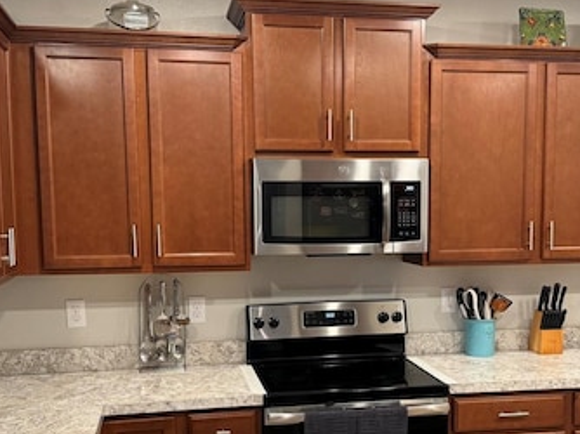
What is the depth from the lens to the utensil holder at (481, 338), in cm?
349.6
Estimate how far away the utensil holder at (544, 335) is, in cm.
354.7
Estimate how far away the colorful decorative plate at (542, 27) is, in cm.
336.5
